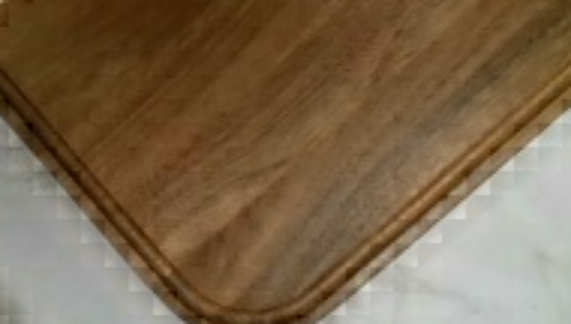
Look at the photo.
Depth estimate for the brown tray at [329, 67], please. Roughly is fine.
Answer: About 448 millimeters.
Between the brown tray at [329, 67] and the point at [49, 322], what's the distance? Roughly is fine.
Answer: About 189 millimeters.
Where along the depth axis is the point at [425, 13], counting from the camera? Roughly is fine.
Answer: About 447 millimeters.
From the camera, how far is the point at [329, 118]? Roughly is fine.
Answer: About 447 millimeters.
